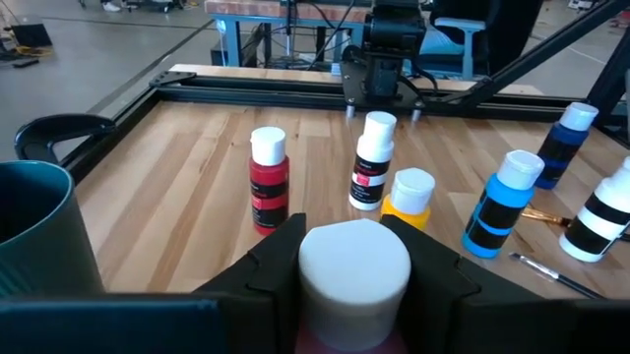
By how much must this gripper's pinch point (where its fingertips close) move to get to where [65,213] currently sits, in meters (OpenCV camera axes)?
(-0.144, -0.001, 0.058)

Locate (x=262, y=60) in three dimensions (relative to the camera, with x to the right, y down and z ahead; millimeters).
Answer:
(-429, -936, 2496)

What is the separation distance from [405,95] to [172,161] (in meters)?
0.370

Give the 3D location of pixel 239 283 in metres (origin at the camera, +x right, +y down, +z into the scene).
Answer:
(-0.015, 0.020, 0.061)

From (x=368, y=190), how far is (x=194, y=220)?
171mm

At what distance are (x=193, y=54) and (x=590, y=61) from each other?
4.606 metres

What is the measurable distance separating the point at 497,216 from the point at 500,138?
0.891 feet

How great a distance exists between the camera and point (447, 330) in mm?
63

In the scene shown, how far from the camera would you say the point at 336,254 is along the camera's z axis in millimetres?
75

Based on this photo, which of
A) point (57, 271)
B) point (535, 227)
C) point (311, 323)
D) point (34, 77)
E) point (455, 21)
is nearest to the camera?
point (311, 323)

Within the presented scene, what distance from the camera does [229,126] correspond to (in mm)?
461

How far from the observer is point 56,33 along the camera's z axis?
3740 mm

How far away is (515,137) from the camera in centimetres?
48.6

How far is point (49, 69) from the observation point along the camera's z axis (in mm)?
2958

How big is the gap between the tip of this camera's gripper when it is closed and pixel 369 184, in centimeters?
20.6

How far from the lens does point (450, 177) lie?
39.0 centimetres

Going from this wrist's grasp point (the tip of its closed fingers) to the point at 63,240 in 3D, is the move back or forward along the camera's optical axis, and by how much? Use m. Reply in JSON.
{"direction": "forward", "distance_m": 0.060}

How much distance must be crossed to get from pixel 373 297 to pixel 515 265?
0.917 ft

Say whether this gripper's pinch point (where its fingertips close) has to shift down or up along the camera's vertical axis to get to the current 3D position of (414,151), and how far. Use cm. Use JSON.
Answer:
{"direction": "up", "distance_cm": 5.7}

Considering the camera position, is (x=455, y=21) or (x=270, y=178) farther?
(x=455, y=21)

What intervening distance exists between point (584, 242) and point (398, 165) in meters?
0.198

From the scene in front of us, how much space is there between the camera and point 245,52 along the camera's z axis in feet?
5.887

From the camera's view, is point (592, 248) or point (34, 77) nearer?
point (592, 248)

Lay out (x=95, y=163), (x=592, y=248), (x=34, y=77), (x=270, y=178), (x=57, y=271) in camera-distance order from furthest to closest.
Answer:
(x=34, y=77)
(x=95, y=163)
(x=592, y=248)
(x=270, y=178)
(x=57, y=271)

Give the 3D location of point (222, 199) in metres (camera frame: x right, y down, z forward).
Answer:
(-0.098, 0.020, 0.333)

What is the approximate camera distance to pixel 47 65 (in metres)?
3.043
